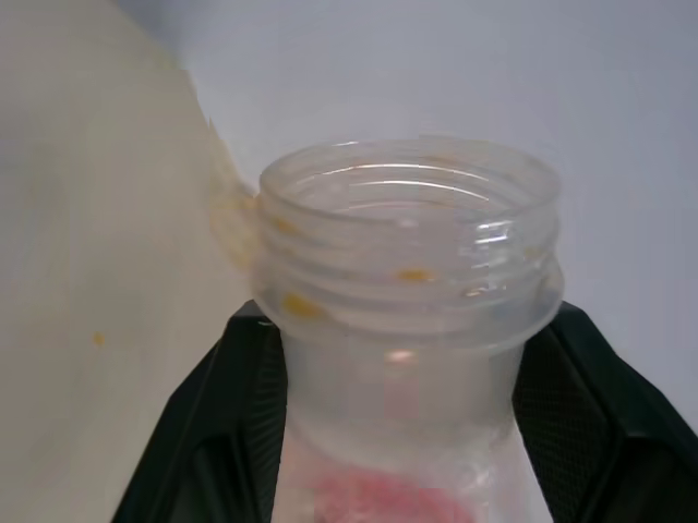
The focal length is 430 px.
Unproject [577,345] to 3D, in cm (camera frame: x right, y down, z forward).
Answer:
(3.8, 1.3, 6.8)

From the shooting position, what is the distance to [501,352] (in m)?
0.075

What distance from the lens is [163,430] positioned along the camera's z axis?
64 mm

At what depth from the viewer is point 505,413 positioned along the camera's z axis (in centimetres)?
8.7

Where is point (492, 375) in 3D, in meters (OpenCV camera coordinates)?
(0.027, 0.021, 0.078)

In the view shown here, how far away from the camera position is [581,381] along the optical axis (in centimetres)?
6.5

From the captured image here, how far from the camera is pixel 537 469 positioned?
0.244 feet

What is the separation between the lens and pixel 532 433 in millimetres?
76

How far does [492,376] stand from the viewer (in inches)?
3.07

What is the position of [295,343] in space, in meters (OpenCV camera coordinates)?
(-0.008, 0.015, 0.077)

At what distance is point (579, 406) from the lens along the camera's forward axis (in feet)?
0.212

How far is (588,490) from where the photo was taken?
0.064m
